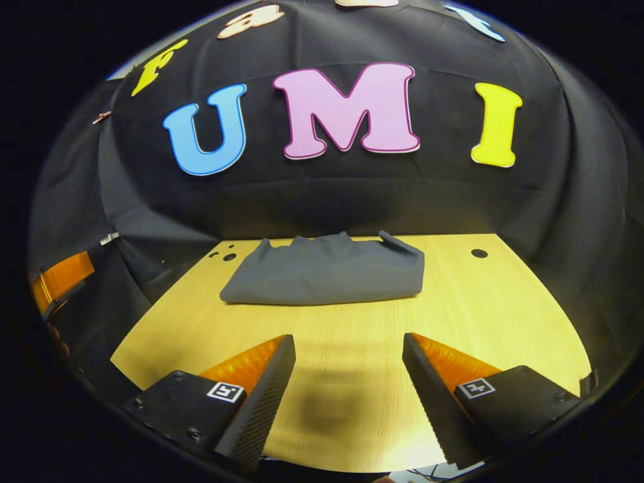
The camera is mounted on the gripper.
How far does the grey garment @ <325, 272> sit from the worktop @ <502, 315>?
About 0.441 metres apart.
Tell me the distance from the viewpoint to the grey garment @ <325, 272>.
That's 0.536 metres.
Let me know the depth of the desk @ <348, 376>.
0.278 metres or so.
